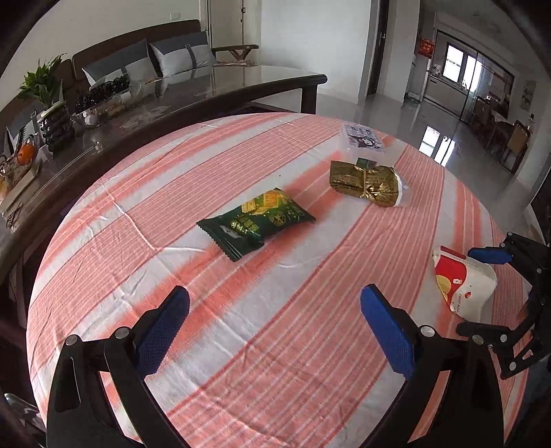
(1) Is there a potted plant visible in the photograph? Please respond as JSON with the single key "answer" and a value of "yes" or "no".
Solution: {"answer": "yes"}
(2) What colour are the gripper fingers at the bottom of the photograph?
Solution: Black
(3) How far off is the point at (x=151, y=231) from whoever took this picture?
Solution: 17.7 centimeters
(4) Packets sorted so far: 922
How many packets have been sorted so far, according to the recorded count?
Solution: 922 packets
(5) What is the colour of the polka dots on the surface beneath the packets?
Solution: It has stripes, not polka dots.
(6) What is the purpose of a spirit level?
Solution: A spirit level is used to check whether a surface is perfectly horizontal or vertical.
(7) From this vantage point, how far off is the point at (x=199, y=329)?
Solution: 12.5 centimeters
